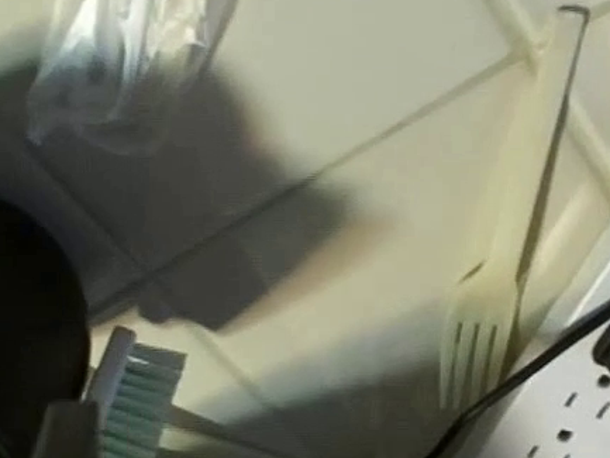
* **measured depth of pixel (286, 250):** 37.6 centimeters.
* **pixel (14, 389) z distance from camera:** 29.0 centimeters.
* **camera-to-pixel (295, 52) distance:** 33.3 centimeters.
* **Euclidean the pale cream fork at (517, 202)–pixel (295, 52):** 9.2 centimeters.
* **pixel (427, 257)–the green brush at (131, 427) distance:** 12.2 centimeters.
